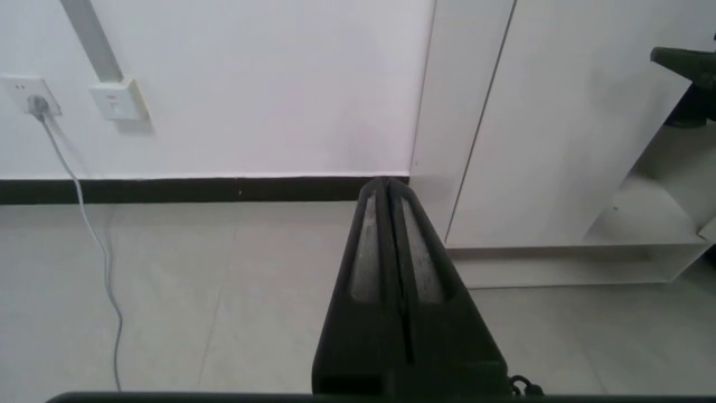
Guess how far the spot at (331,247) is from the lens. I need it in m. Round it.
Approx. 0.71 m.
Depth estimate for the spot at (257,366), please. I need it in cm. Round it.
Approx. 56 cm.
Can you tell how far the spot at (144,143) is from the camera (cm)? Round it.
Approx. 67 cm.
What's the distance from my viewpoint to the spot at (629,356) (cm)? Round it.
Approx. 60 cm.
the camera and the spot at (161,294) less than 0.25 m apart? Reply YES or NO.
NO.
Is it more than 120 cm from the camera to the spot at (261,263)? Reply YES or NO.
NO.
